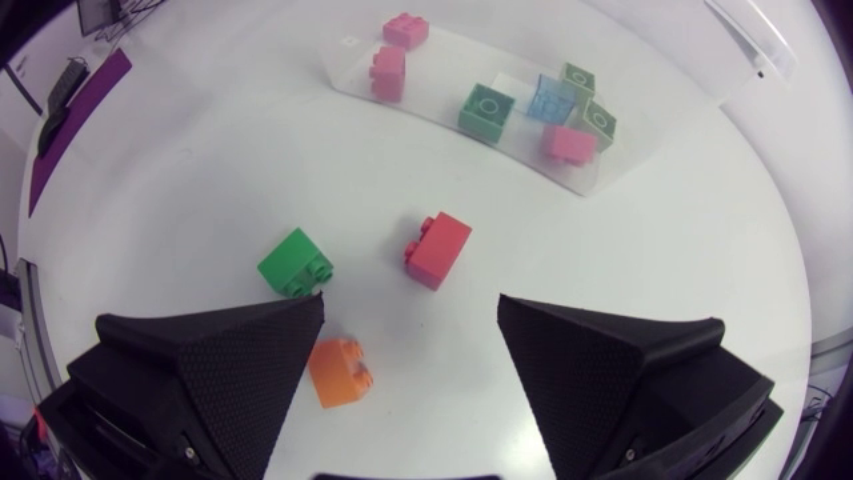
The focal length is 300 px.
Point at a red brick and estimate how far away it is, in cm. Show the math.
Position in the image: (437, 250)
Edges: (417, 238), (455, 261)
Span in pixels = √((455 - 417)² + (261 - 238)²) = 44 px
Actual span ≈ 2.1 cm
Depth = focal length × actual span / span in pixels = 300 × 2.1 / 44 = 14.3 cm
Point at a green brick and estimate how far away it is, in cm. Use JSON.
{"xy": [296, 262], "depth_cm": 14.3}
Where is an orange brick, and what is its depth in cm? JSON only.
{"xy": [339, 371], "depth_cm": 12.3}
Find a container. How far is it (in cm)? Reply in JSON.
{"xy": [453, 60], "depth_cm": 15.0}
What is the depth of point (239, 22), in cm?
29.4
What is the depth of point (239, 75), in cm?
24.4
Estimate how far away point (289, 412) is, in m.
0.14
